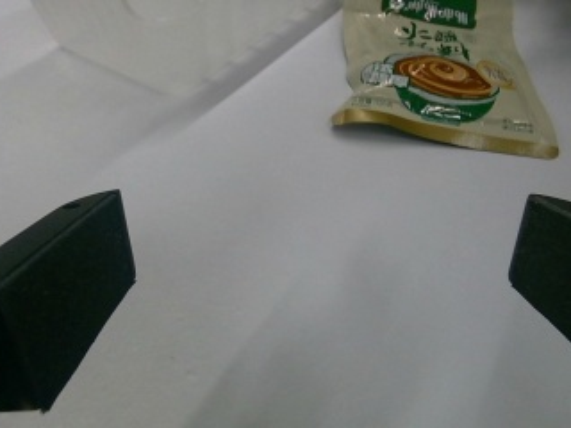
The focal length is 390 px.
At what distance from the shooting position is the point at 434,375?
0.455 feet

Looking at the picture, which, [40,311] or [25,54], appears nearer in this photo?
[40,311]

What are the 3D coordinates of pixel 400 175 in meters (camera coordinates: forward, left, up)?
(0.201, -0.060, 0.020)

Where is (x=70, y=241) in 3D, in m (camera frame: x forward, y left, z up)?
(0.072, 0.040, -0.005)

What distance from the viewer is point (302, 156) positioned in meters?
0.211

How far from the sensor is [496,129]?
0.211m

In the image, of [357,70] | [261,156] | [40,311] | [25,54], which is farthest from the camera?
[25,54]

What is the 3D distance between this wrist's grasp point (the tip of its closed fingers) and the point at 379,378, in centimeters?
6.7

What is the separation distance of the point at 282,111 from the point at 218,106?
0.040 m

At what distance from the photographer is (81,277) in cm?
7.5

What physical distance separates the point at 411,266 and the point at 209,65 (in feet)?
0.588

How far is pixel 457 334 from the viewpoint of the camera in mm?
148

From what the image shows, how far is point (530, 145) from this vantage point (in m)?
0.209

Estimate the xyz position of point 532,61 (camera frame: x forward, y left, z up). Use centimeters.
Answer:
(26.8, -17.5, 10.8)

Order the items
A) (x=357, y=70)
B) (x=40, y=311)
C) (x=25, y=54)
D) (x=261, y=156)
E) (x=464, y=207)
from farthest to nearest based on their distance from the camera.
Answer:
(x=25, y=54) > (x=357, y=70) > (x=261, y=156) > (x=464, y=207) > (x=40, y=311)

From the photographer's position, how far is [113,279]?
0.085 metres

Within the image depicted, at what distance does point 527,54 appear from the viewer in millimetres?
273

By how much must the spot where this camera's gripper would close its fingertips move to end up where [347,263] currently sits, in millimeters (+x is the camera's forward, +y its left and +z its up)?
(58, -14, -19)

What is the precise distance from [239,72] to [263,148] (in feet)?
0.257

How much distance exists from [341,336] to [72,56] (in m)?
0.271

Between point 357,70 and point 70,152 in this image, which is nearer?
point 70,152

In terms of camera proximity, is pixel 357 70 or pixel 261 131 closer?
pixel 261 131

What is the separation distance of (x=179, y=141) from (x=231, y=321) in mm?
114

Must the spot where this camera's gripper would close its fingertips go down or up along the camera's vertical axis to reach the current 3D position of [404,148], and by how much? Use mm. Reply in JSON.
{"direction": "up", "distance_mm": 38}

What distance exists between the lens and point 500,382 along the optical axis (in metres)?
0.137

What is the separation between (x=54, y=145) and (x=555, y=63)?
0.331m

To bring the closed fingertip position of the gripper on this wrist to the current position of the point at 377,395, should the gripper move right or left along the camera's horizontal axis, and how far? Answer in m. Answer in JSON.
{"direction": "right", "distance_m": 0.020}
